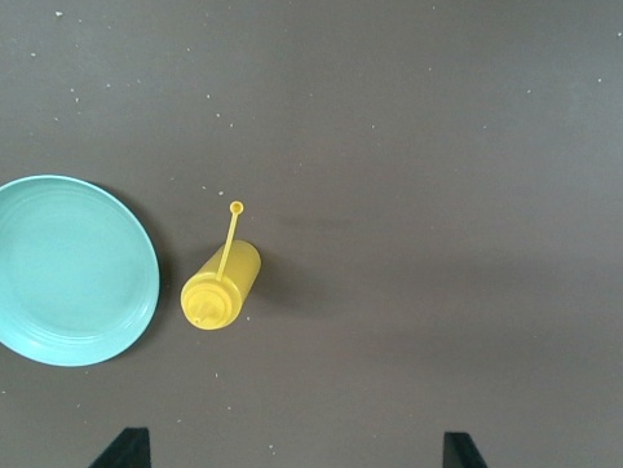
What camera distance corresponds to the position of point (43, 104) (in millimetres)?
509

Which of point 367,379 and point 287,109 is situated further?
point 367,379

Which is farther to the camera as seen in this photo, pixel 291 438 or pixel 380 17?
pixel 291 438

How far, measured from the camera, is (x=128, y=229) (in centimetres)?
51.8

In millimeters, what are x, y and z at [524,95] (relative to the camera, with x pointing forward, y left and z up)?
(500, -214, 140)

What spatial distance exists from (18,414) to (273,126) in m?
0.433

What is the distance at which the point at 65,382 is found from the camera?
1.838 feet

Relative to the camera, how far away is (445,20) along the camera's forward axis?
19.28 inches

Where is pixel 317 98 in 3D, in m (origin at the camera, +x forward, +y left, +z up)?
(0.504, -0.006, 0.133)

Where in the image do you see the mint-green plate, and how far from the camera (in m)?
[57,269], 0.531 m

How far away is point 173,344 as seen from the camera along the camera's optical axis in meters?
0.550

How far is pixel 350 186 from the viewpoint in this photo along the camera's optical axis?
1.697ft

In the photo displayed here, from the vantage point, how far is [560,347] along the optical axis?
545mm

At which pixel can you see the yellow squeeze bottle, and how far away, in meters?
(220, 288), 0.388 meters

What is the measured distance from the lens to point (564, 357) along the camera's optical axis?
547mm

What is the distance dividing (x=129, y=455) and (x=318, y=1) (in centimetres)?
45.7

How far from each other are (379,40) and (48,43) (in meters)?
0.319

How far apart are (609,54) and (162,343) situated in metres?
0.553
